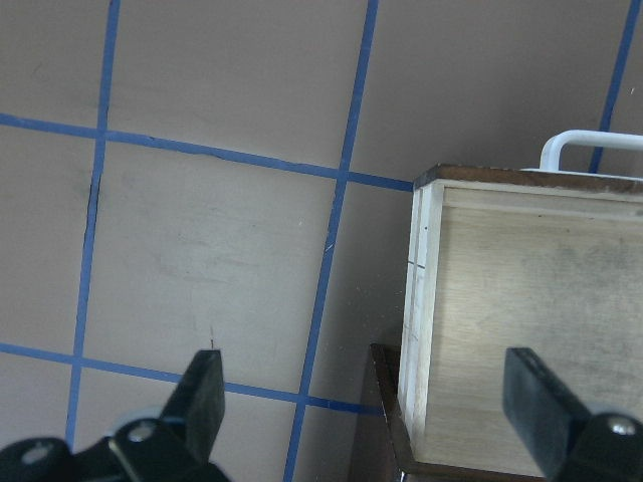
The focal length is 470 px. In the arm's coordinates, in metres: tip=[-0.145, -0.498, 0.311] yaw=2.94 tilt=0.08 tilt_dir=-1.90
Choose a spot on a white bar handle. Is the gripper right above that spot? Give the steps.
White bar handle: pixel (579, 138)
Where the gripper would land: (345, 238)
Error right in the picture ≈ 0.178 m
Error up in the picture ≈ 0.087 m
Picture right, in the arm's axes = (cos(yaw), sin(yaw)) = (cos(2.94), sin(2.94)) = (-0.980, 0.200)
Picture up, in the arm's axes = (-sin(yaw), cos(yaw)) = (-0.200, -0.980)
Move = error right × picture right + error up × picture up = 0.178 × (-0.980, 0.200) + 0.087 × (-0.200, -0.980) = (-0.192, -0.050) m
New position = tip + move = (-0.145, -0.498) + (-0.192, -0.050) = (-0.337, -0.548) m
Distance to move = √((-0.192)² + (-0.050)²) = 0.198 m
Lined up (within 0.02 m)? 0.198 ≥ 0.02, so no
